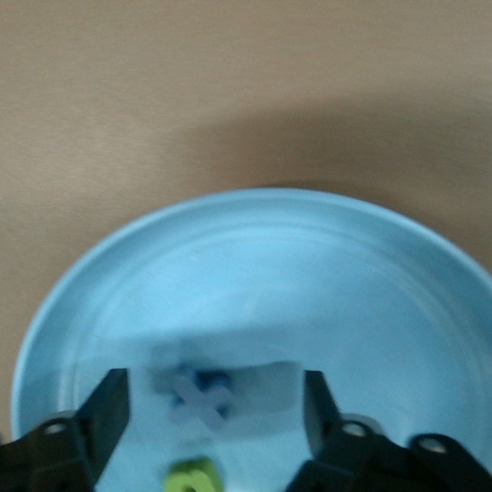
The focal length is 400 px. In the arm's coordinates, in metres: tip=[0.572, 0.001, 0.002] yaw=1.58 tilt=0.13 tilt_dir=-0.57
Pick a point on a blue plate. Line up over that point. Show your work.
Blue plate: at (260, 286)
Where the gripper would land: (215, 400)
Gap right in the image ~ 0.019 m
Gap up in the image ~ 0.048 m
Image right, in the arm's axes = (cos(yaw), sin(yaw)) = (cos(1.58), sin(1.58)) = (-0.009, 1.000)
Image up, in the arm's axes = (-sin(yaw), cos(yaw)) = (-1.000, -0.009)
Move = gap right * image right + gap up * image up = 0.019 * (-0.009, 1.000) + 0.048 * (-1.000, -0.009) = (-0.048, 0.019) m
Goal = tip + move = (0.572, 0.001) + (-0.048, 0.019) = (0.524, 0.020) m
Length of the move = sqrt((-0.048)**2 + 0.019**2) = 0.052 m
Lined up before moving (within 0.02 m)? 0.052 >= 0.02, so no
